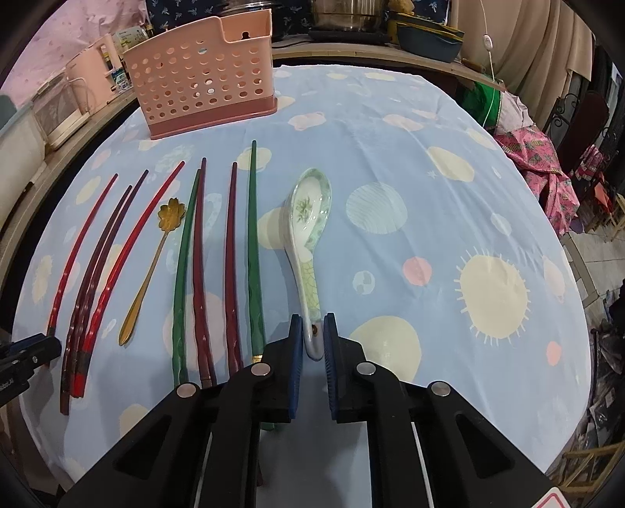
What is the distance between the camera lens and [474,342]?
4.57 inches

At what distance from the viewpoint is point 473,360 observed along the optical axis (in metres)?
0.11

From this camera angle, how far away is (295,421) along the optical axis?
101mm

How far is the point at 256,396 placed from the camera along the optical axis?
0.221 feet

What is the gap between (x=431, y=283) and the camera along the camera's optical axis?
13.6 centimetres

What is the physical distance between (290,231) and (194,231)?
0.07m

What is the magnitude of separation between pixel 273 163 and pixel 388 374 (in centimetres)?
18.4

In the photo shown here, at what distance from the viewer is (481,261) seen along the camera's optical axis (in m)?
0.14

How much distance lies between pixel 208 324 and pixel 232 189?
0.353 ft

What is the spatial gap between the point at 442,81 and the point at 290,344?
0.87 meters

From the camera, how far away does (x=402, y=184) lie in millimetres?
179

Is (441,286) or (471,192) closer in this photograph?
(441,286)

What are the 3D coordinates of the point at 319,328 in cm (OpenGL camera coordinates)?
(0.3, -3.4, -12.2)

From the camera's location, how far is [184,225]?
0.531 feet

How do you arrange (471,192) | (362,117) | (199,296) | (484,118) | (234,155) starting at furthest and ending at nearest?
(484,118)
(362,117)
(234,155)
(471,192)
(199,296)

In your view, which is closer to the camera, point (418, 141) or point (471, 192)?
point (471, 192)

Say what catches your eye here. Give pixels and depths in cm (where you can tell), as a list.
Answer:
- wooden counter (374, 54)
- cloth-covered tabletop (429, 218): 16.2 cm

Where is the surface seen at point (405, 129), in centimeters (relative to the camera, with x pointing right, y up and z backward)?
(10.3, 15.0, -22.8)
